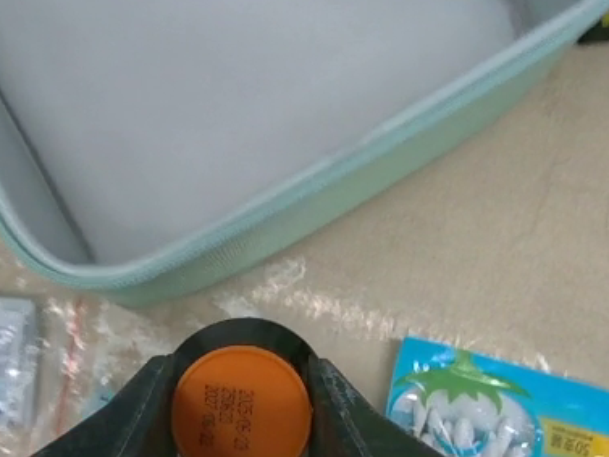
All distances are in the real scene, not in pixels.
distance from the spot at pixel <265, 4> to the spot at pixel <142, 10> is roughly 5.3 cm
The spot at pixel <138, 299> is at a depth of 21.7 cm.
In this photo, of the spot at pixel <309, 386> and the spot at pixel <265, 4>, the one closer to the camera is the spot at pixel <309, 386>.
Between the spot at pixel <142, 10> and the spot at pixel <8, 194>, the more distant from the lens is the spot at pixel <142, 10>.
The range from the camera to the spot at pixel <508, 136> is 28.2 cm.
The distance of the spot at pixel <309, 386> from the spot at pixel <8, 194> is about 11.6 cm.
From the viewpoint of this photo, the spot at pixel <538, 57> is 20.1 cm away.
